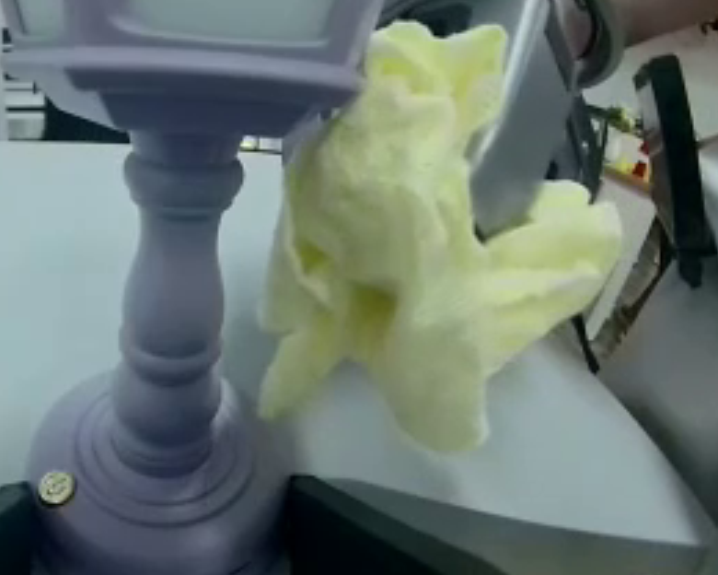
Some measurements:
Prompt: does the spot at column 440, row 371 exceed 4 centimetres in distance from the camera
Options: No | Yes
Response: Yes

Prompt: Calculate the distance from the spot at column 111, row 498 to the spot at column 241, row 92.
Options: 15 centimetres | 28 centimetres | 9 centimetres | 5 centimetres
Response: 9 centimetres

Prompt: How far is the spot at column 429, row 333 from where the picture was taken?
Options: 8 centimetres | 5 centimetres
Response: 8 centimetres

